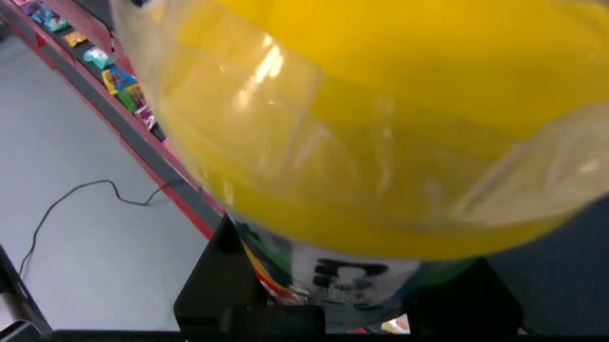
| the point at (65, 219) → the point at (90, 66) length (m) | 0.70 |
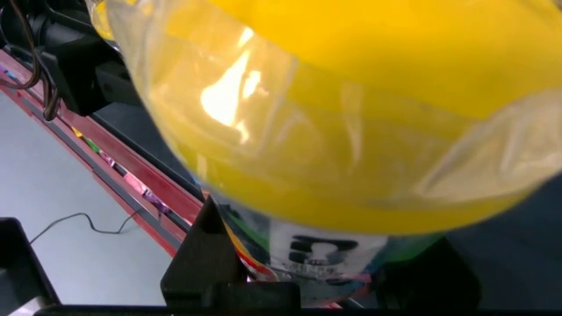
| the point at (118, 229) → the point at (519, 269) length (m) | 1.47 |
